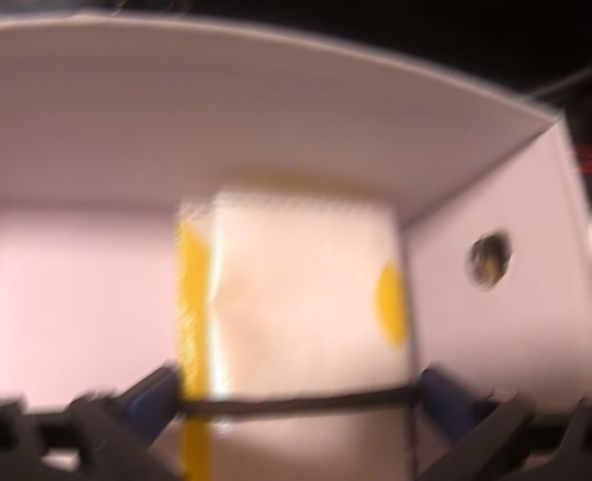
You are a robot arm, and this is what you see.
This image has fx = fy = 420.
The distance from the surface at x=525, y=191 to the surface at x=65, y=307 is 20.7 cm.
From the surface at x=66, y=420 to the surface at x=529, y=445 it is 9.7 cm.
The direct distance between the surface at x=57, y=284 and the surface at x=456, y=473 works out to 18.1 cm.
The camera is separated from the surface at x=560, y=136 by 13.9 cm.
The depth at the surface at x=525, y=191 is 15.4 cm.
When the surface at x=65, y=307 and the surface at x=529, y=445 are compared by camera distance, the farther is the surface at x=65, y=307.
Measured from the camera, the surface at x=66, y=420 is 7.3 cm away.
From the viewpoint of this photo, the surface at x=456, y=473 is 5.8 cm away.
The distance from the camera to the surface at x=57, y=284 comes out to 17.4 cm.
